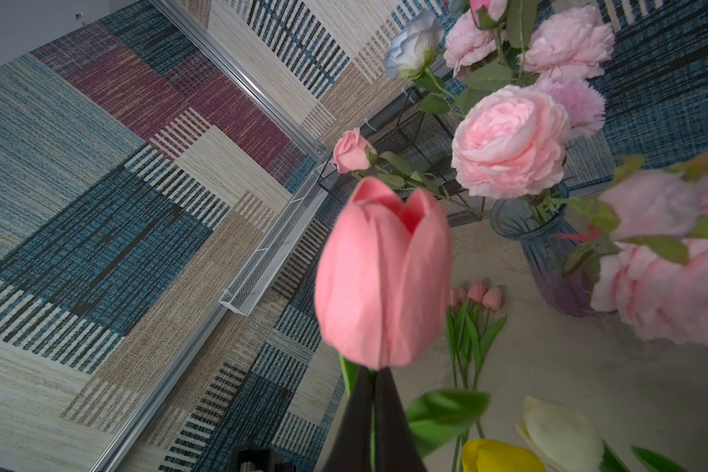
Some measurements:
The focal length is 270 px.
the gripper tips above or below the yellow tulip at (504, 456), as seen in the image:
above
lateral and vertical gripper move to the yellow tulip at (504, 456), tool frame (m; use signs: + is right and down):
(0.08, 0.09)
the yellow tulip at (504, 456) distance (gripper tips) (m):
0.12
